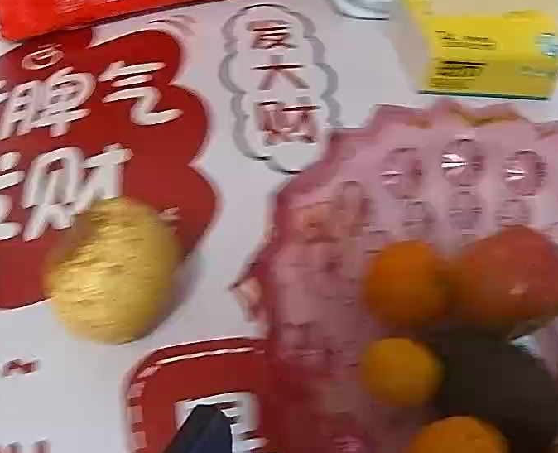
Work out how far the yellow melon at pixel column 113, row 272 is from the camera's viewpoint. In inches, please. Roughly is fine. Return JSON.

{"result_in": 9}

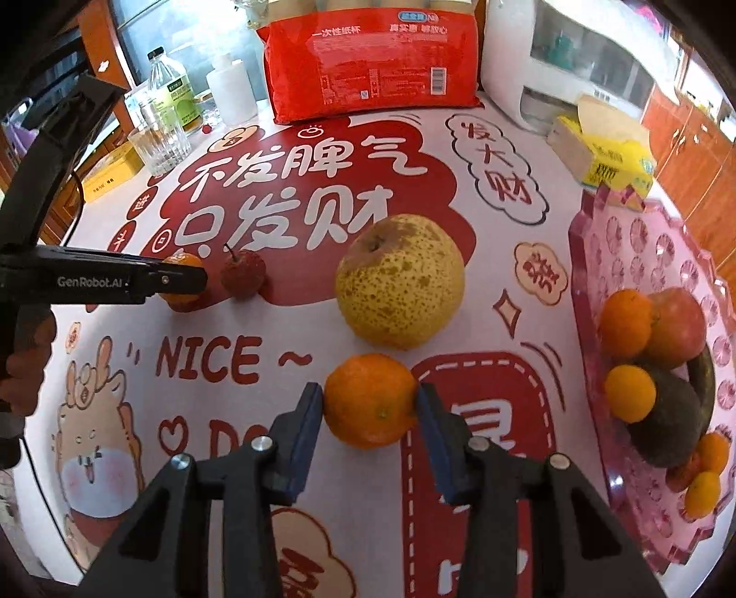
Work out how far the pear at pixel column 399, row 281 is from the camera's viewpoint. In inches, please. Roughly is fine. Return JSON.

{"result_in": 5}

